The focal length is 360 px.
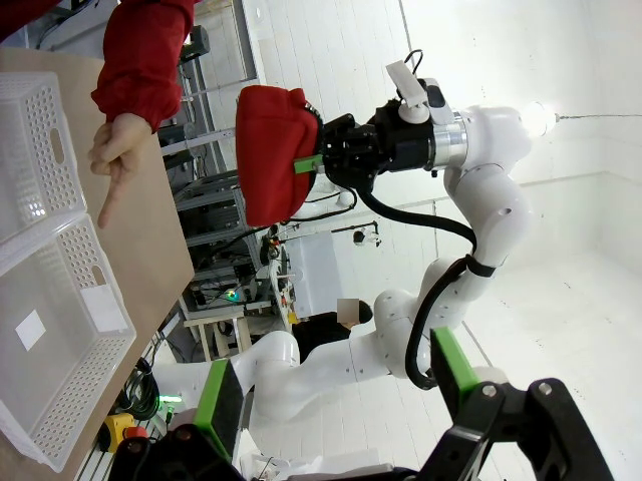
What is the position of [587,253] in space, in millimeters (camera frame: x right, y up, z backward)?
(3837, -103, -4295)

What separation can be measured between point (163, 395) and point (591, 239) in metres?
5.596

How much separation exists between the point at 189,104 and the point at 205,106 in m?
0.263

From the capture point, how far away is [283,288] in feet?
8.768

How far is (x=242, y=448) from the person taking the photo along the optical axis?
109.4 cm

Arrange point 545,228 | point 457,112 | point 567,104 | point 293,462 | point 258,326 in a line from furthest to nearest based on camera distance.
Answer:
point 545,228 > point 567,104 > point 258,326 > point 293,462 > point 457,112

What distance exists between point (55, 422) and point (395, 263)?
4426mm

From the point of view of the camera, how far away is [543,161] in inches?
156.62

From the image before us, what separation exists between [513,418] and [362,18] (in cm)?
420.5

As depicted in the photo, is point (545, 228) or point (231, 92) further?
point (545, 228)

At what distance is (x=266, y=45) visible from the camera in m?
3.571

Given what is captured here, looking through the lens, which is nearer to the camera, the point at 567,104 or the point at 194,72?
the point at 194,72

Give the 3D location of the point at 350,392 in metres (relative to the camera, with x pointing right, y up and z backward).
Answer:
(0.273, -1.412, -3.315)

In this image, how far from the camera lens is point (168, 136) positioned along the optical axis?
231.6cm

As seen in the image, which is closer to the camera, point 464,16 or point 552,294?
point 464,16

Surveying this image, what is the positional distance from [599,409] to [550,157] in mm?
3139

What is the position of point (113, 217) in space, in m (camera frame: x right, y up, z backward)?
(-0.404, 0.054, -0.626)

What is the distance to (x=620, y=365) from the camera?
2.396 meters

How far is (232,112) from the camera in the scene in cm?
358.1

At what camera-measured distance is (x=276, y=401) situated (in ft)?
2.593

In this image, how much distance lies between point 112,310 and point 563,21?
5.217 meters

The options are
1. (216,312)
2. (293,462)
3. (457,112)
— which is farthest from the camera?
(216,312)

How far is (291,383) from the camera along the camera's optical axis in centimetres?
79.7
